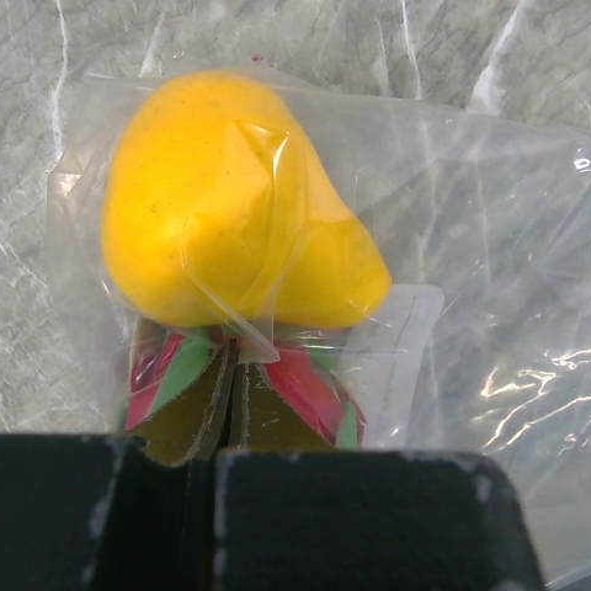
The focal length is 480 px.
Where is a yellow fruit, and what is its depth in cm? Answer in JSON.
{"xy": [227, 218], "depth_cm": 11.6}
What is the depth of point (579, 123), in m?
0.20
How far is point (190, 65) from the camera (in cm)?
18.0
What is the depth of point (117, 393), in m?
0.22
